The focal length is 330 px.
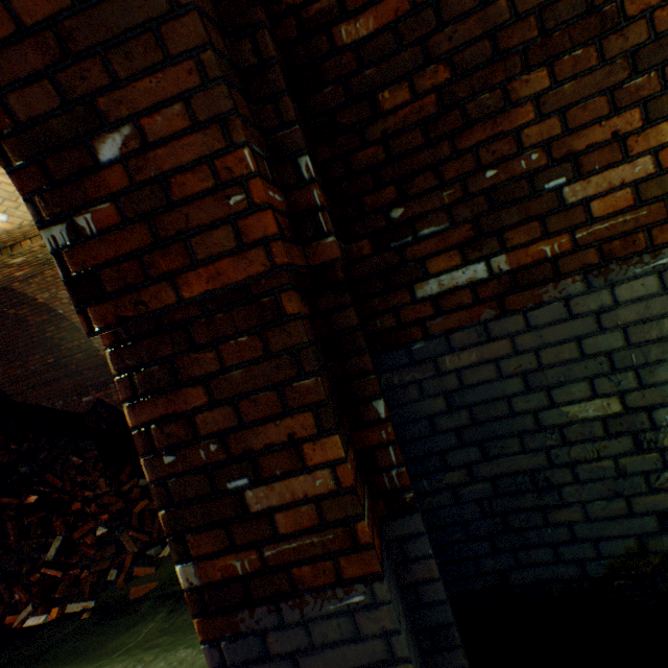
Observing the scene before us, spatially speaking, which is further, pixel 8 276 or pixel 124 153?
pixel 8 276

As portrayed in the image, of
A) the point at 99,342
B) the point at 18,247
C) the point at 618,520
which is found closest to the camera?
the point at 618,520

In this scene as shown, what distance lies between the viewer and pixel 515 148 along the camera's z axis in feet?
4.64

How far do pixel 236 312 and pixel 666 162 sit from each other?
5.66 feet

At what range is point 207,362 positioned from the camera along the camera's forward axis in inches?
42.1

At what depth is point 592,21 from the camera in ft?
4.12

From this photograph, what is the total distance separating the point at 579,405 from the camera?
4.92 ft

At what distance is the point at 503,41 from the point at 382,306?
1.15 metres

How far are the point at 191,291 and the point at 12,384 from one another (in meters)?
9.18

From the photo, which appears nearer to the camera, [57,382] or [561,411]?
[561,411]

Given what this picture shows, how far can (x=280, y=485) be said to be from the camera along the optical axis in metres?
1.06

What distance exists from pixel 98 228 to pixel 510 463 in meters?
1.92

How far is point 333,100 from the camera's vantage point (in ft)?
4.80

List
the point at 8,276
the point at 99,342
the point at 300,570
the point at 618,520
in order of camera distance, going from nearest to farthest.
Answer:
the point at 300,570 → the point at 618,520 → the point at 8,276 → the point at 99,342

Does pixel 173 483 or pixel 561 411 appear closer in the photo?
pixel 173 483

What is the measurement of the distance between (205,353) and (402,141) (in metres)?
1.24

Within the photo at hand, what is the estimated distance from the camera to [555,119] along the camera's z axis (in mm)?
1360

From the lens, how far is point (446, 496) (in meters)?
1.66

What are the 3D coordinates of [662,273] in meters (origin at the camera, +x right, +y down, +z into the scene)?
(1.34, -0.25, 1.36)

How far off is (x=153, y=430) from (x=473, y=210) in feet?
5.08

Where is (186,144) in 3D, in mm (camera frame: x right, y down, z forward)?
(-421, -541, 953)

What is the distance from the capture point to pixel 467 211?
150 cm

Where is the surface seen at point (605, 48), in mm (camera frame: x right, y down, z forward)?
(1035, -1087, 1271)
